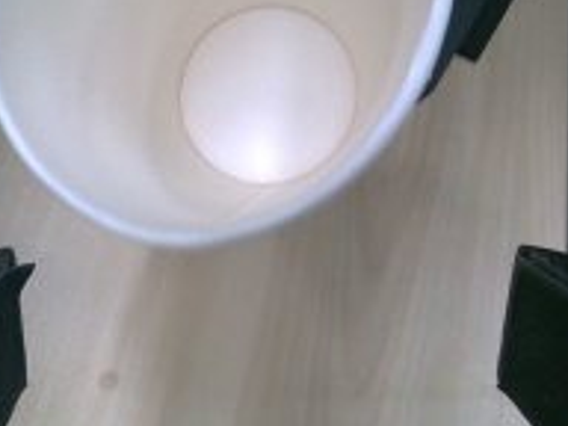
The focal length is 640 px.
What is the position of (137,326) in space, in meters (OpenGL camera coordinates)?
(-0.049, -0.038, -0.210)

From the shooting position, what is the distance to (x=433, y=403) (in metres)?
0.219

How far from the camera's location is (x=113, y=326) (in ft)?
0.683

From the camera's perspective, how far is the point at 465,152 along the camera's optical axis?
0.266 meters

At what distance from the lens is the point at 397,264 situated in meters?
0.239

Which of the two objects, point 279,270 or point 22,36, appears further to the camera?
point 279,270

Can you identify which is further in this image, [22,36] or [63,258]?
[63,258]

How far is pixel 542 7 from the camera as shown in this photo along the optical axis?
1.015 ft

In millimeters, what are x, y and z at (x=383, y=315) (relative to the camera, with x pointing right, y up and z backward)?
(34, -36, -229)

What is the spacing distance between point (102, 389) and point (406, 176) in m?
0.138

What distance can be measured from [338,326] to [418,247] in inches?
1.77

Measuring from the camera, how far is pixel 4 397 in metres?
0.085

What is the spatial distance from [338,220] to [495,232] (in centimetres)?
6.0

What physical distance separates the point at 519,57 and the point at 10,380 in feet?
0.868

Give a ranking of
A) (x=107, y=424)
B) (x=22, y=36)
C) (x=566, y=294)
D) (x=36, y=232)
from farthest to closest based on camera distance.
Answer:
(x=36, y=232) → (x=107, y=424) → (x=22, y=36) → (x=566, y=294)

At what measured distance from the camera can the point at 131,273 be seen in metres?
0.217

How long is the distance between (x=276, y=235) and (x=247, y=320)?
0.112 ft

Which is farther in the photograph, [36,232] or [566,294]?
[36,232]

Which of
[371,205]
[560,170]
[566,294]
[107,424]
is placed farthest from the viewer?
[560,170]

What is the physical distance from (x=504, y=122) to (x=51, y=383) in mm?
203

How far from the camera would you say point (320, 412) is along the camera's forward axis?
210 millimetres

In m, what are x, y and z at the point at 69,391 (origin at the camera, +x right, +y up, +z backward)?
(-0.069, -0.057, -0.196)

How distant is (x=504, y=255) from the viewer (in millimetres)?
249
